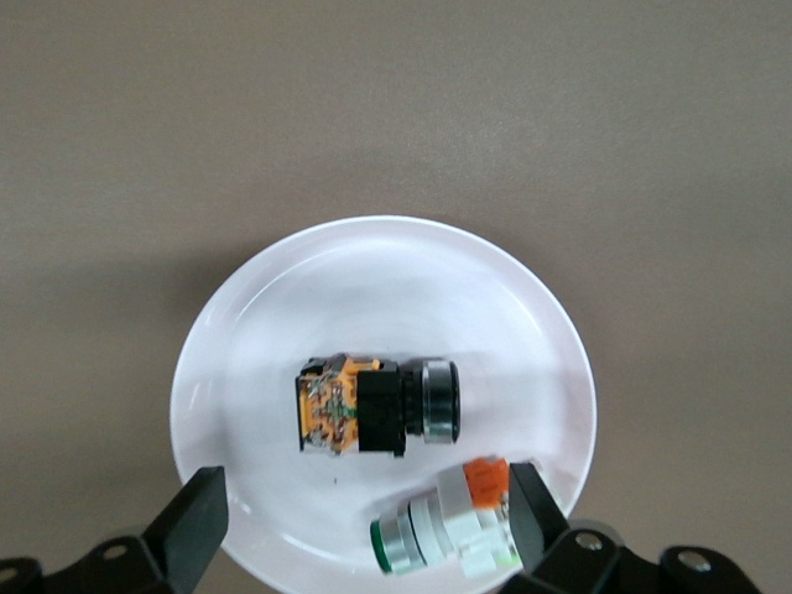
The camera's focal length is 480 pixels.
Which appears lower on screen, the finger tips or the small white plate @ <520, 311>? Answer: the finger tips
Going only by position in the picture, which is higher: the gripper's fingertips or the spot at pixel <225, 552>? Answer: the gripper's fingertips
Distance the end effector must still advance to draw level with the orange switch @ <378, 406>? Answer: 3.4 centimeters
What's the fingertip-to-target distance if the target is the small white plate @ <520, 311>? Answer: 9.7 centimeters
